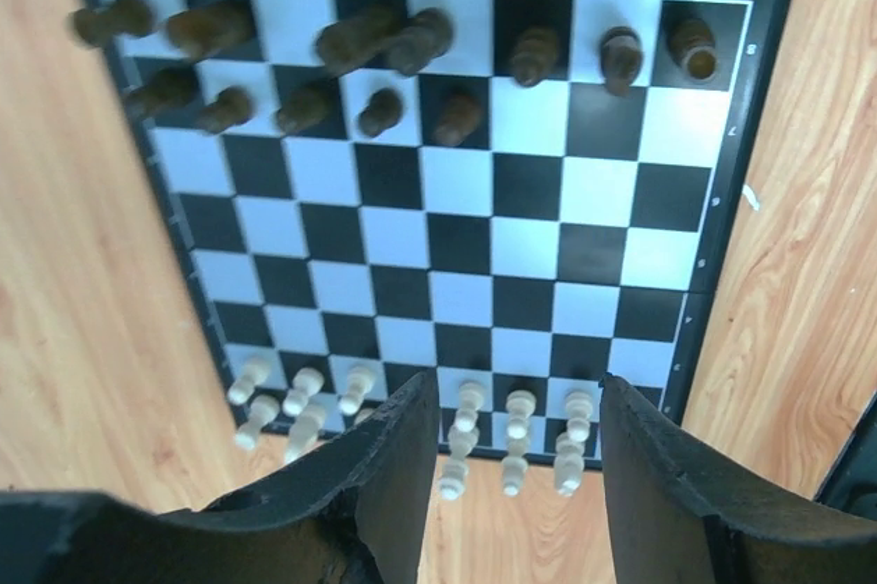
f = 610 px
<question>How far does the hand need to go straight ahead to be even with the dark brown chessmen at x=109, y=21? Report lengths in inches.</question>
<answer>Around 6.0 in</answer>
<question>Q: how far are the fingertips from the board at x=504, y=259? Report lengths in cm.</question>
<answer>Around 15.1 cm</answer>
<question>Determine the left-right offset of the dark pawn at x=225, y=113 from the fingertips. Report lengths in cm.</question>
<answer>Left by 12.3 cm</answer>
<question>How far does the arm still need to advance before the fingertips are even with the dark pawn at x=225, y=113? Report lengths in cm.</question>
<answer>Around 13.9 cm</answer>
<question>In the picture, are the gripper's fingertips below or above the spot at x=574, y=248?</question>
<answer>Below</answer>
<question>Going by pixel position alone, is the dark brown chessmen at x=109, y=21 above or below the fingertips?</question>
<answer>Above</answer>
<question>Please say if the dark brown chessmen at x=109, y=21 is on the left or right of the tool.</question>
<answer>Left</answer>
